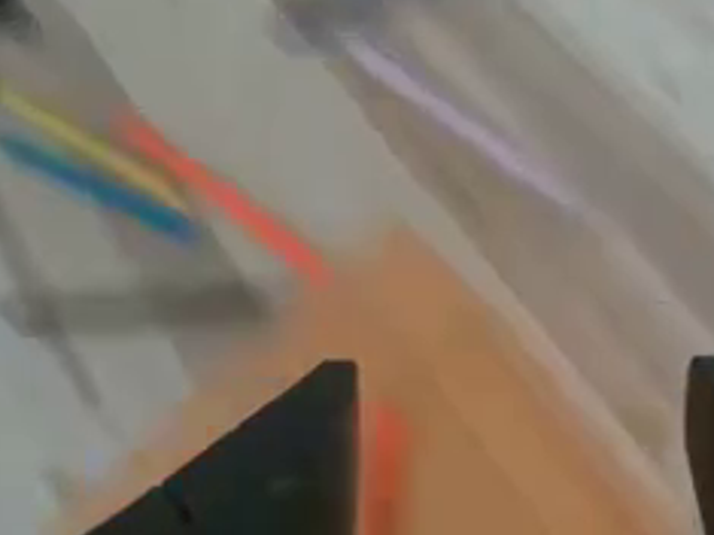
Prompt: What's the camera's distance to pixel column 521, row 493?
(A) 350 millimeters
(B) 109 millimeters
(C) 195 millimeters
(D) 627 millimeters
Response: (A) 350 millimeters

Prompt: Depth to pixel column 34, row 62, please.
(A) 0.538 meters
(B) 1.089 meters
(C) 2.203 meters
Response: (A) 0.538 meters

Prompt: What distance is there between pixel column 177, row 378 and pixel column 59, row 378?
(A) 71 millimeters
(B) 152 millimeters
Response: (A) 71 millimeters

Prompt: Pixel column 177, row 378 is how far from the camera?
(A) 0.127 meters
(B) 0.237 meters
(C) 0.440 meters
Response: (C) 0.440 meters

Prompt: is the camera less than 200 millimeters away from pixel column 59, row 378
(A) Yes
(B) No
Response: (B) No

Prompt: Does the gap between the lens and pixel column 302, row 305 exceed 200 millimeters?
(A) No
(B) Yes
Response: (B) Yes

